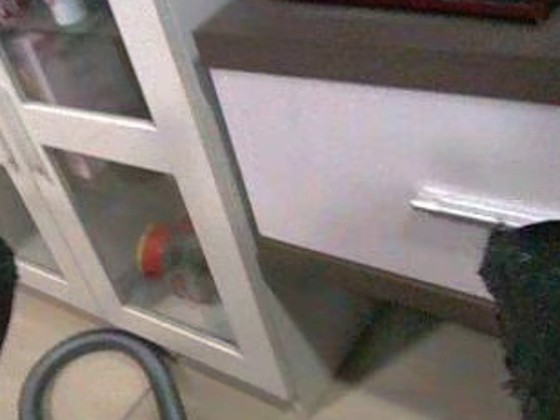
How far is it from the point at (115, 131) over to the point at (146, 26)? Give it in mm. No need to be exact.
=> 168 mm.
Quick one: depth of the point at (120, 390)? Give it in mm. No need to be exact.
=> 1048 mm.
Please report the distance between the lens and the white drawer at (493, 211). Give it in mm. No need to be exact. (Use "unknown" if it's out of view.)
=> 547 mm.
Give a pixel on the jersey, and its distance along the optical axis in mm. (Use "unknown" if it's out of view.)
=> unknown
